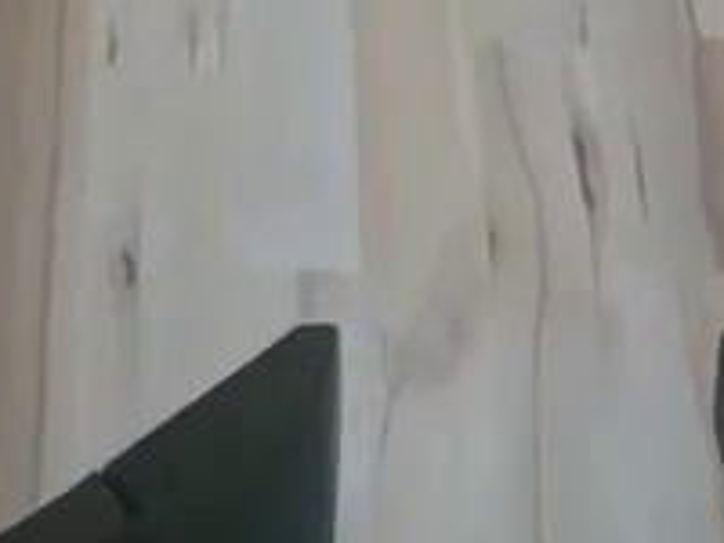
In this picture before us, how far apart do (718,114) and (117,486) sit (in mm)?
384

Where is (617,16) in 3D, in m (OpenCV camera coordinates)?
(0.095, -0.095, 0.428)

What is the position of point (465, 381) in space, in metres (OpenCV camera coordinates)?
(0.033, 0.034, 0.378)

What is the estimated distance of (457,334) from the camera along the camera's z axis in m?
0.383

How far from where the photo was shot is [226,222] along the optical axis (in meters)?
0.381

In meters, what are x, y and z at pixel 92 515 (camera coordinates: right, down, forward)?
(-0.016, 0.014, 0.071)

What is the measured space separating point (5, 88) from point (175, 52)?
0.056 meters

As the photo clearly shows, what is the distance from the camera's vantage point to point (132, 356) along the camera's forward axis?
364 mm

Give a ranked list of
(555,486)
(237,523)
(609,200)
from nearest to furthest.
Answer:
(237,523) → (555,486) → (609,200)

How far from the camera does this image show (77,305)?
36.7 centimetres

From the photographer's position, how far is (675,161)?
0.414 metres

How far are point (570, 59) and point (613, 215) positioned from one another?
60 mm

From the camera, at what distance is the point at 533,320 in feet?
1.273

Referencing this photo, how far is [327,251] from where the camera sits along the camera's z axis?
0.384m

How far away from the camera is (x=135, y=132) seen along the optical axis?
38.5 centimetres

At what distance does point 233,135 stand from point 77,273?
6.7cm

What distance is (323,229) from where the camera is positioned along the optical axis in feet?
1.267

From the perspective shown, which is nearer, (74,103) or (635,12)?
(74,103)

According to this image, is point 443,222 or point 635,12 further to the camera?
point 635,12

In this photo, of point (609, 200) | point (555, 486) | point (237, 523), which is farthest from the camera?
point (609, 200)

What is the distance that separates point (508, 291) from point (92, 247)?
13.4 centimetres
